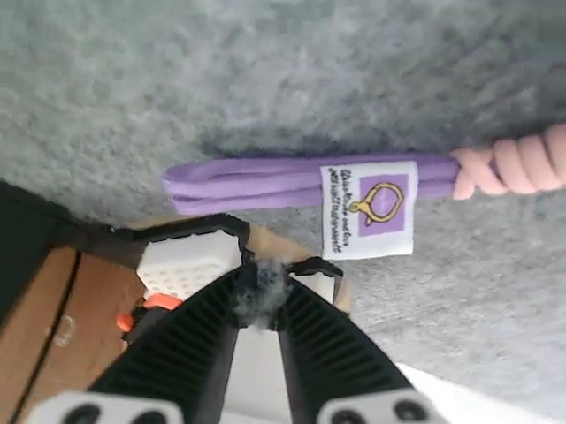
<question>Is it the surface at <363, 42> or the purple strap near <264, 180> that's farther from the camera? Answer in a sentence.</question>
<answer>Comparing how far the surface at <363, 42> and the purple strap near <264, 180> are from the camera, the farther is the purple strap near <264, 180>.</answer>
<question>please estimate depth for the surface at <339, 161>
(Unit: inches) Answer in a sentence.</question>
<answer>From the lens, the surface at <339, 161> is about 5.0 in away.</answer>
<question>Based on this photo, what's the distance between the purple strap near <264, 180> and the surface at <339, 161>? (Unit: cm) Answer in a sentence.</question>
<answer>The distance separating the purple strap near <264, 180> and the surface at <339, 161> is roughly 2.5 cm.</answer>
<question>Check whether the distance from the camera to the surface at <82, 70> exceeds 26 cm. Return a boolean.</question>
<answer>False</answer>
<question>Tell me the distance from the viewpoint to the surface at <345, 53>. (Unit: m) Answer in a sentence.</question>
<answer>The depth of the surface at <345, 53> is 0.101 m.</answer>
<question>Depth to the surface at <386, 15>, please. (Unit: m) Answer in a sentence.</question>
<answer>Relative to the camera, the surface at <386, 15> sits at a depth of 0.092 m.</answer>
